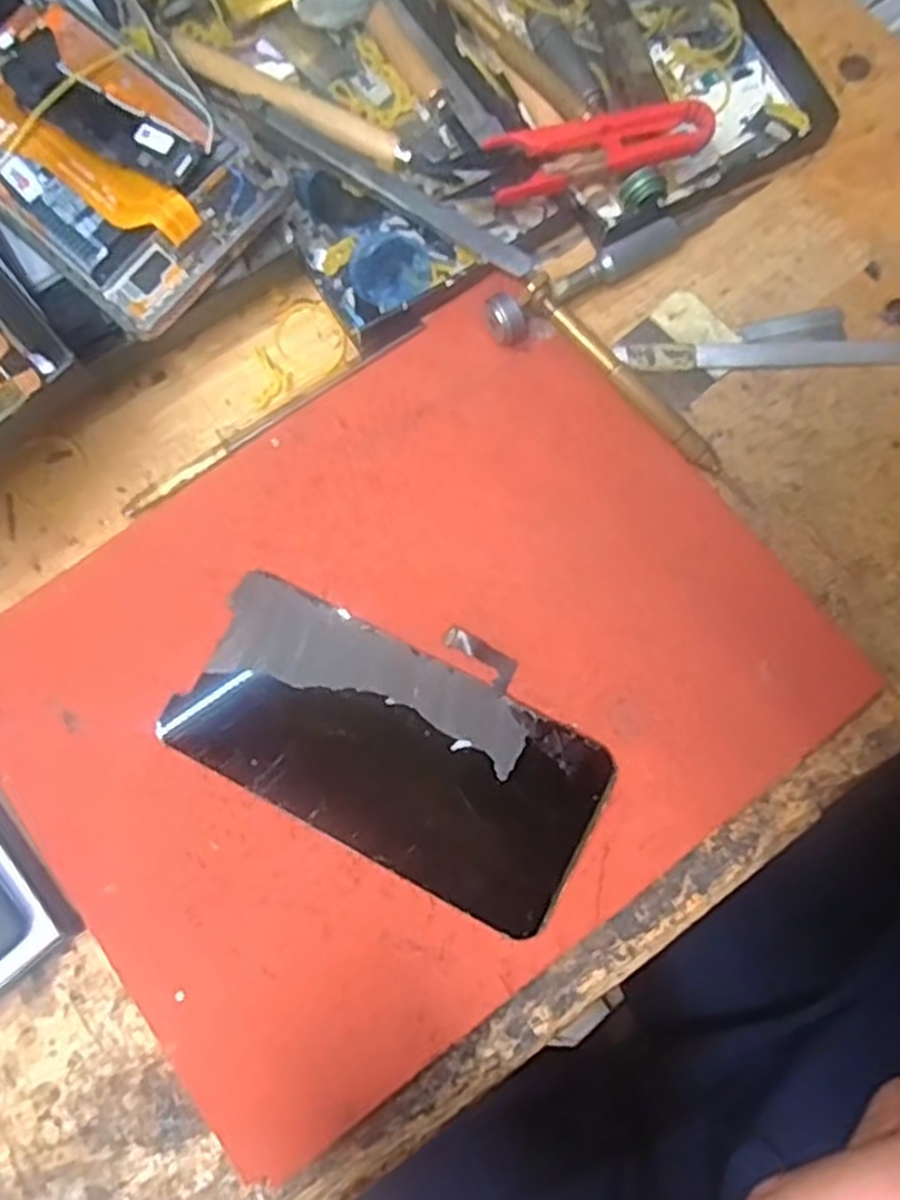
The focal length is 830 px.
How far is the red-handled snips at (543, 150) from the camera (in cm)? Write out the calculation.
Edge pixels: (438, 180), (712, 109)
Physical size ≈ 10.5 cm
Size in pixels = √((712 − 438)² + (180 − 109)²) = 283 px
Distance from the camera = focal length × physical size ÷ size in pixels = 830 × 10.5 ÷ 283 = 30.8 cm
